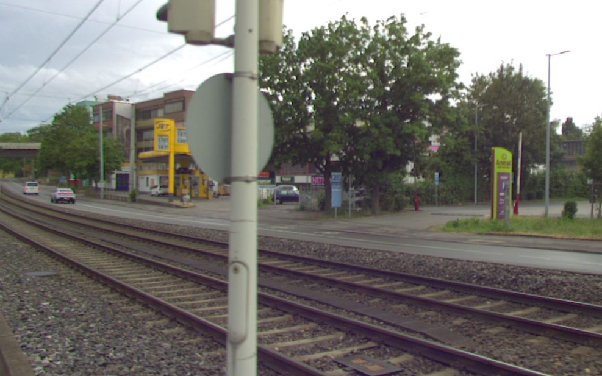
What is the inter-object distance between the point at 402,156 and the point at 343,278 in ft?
85.7

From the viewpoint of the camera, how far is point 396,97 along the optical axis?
1376 inches

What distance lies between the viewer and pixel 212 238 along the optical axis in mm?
21902

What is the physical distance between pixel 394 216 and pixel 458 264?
79.8 ft

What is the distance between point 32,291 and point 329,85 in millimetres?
30310

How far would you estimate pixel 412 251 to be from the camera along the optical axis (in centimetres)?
1621

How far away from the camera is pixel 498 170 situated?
28.4 m

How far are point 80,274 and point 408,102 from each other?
2505cm

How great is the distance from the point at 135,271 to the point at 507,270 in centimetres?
801

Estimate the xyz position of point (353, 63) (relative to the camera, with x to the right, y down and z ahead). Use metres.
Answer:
(3.12, -7.12, 35.46)

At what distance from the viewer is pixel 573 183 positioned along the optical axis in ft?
216

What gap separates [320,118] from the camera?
114 feet

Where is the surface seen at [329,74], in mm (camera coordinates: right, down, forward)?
(1832, -6838, 37615)

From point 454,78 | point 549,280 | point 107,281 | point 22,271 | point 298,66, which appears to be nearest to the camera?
point 549,280

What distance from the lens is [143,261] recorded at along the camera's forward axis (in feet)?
50.3

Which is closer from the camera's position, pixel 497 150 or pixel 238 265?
pixel 238 265

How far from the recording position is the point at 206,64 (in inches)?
123

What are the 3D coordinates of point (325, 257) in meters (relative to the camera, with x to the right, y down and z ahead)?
(0.67, 1.76, 15.94)

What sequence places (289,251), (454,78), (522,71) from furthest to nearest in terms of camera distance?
1. (522,71)
2. (454,78)
3. (289,251)

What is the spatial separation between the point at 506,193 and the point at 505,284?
1393cm

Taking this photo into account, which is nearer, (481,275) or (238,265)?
(481,275)

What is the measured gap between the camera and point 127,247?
1943cm

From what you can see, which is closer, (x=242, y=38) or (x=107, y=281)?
(x=242, y=38)
